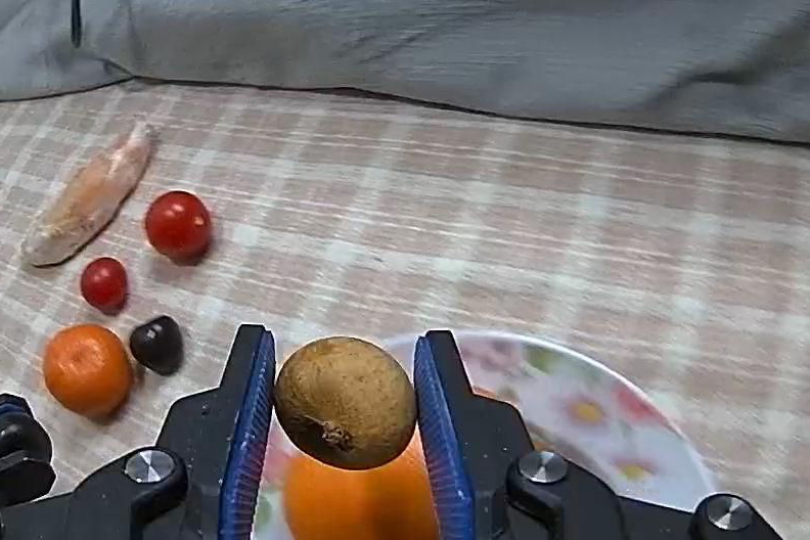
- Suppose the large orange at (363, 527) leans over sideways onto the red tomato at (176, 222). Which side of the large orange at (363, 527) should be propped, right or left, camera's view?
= left
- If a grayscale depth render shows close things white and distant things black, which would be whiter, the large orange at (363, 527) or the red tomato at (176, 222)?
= the large orange
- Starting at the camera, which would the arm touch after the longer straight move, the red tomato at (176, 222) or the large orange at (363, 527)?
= the red tomato
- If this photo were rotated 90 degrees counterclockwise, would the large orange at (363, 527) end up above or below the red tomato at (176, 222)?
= above
